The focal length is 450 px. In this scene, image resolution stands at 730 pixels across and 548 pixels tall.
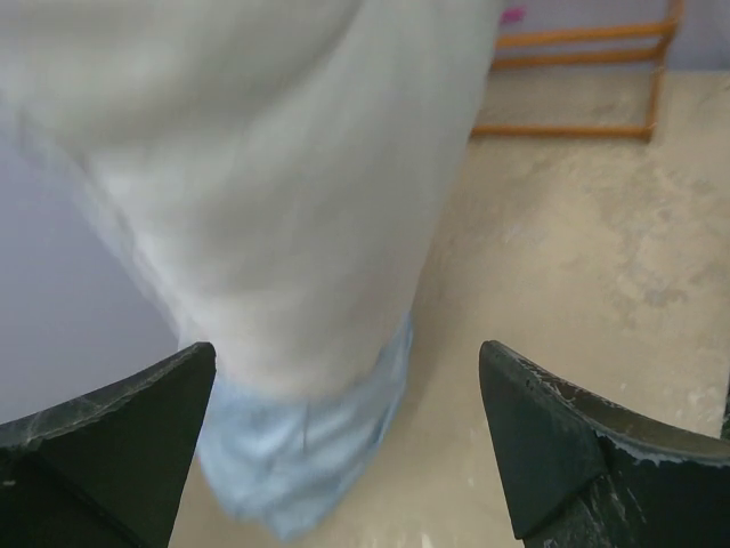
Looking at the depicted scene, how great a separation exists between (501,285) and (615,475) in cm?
58.0

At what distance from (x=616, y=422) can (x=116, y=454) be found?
0.319 ft

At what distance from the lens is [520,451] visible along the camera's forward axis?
11.0 centimetres

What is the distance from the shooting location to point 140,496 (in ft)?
0.324

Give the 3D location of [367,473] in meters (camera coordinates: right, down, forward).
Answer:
(-0.004, 0.250, 0.568)

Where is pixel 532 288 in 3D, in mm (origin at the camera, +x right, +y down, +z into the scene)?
(224, 14, 614)

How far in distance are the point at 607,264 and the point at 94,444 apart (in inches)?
24.94

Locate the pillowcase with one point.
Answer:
(302, 451)

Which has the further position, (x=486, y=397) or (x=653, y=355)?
(x=653, y=355)

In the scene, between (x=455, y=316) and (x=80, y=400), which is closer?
(x=80, y=400)

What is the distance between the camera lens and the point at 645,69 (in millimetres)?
720

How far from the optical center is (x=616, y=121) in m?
0.693

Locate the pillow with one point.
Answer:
[251, 171]

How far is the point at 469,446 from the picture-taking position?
0.544 metres

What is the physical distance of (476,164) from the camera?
29.51 inches

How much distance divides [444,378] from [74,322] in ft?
1.582

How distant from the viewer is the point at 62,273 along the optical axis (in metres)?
0.531

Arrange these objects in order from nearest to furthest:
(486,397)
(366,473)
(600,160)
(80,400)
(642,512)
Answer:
(642,512), (80,400), (486,397), (366,473), (600,160)

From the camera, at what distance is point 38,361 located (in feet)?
1.740
